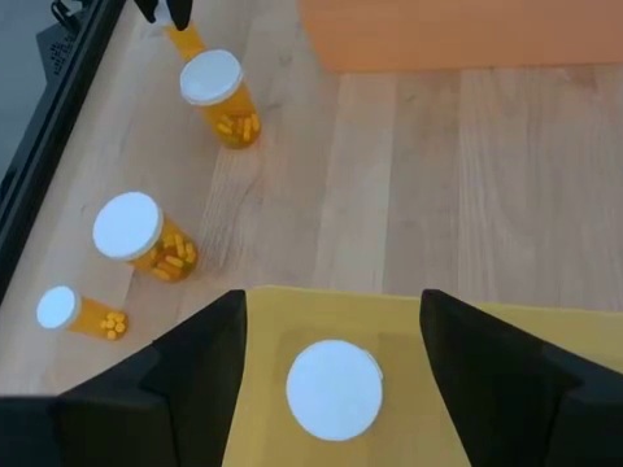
Q: How far apart are the point at column 24, row 36 and the white-capped bottle located at column 335, row 387 in real space, point to point? Round it. Spell it out.
A: two hundred thirty-seven centimetres
Q: What's the distance to the white-capped bottle located at column 335, row 387 from the camera position? Round it. Spell it out.
A: nineteen centimetres
Q: I'd like to know the distance between the point at column 343, row 200 and the point at column 260, row 210. Round it. Spell it out.
A: six centimetres
Q: Taking depth into account, what's the distance between the point at column 252, row 305 and the point at column 373, row 21? Round it. Spell it out.
A: twenty-two centimetres
Q: what is distance between the point at column 527, row 376 and the point at column 39, row 142
Round it. Spell it out.
A: forty-two centimetres
Q: Need depth of the point at column 260, row 210 from the camera. Round it. Spell it out.
A: thirty-two centimetres
